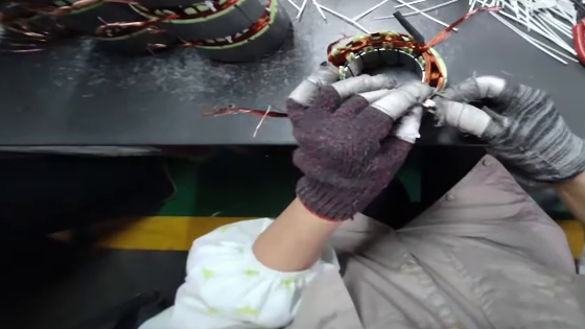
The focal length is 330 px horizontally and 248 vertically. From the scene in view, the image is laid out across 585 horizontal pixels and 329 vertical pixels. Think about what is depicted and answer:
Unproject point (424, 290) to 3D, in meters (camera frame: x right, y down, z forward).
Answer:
(0.108, 0.134, 0.286)

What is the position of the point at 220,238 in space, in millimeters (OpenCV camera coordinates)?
(-59, 84, 354)

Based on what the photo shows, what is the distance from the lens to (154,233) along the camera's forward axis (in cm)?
130.9

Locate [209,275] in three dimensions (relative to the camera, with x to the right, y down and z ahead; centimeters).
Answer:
(-5.8, 10.8, 31.3)

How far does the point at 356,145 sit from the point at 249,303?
17.5 centimetres

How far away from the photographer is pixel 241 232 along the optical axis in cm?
36.5

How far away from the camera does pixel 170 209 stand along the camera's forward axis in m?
1.299

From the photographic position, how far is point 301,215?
0.287m

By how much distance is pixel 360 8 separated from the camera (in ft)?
1.157

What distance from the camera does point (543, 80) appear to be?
28.0 centimetres

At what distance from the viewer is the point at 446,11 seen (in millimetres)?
320

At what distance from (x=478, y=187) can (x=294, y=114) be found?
1.193 feet

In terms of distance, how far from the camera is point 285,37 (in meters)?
0.373

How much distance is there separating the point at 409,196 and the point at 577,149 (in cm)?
39.7

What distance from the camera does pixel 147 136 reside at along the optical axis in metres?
0.422

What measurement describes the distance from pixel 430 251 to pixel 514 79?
0.825 ft
